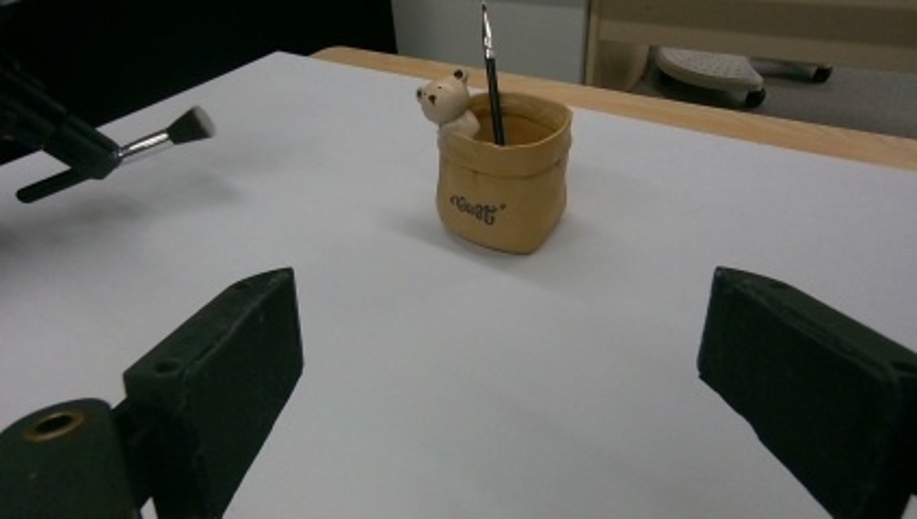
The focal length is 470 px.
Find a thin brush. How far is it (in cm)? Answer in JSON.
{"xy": [193, 126], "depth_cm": 36.2}
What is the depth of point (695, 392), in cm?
21.4
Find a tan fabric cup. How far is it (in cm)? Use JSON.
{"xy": [500, 189], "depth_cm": 26.4}
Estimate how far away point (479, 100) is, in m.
0.297
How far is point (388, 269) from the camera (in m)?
0.298
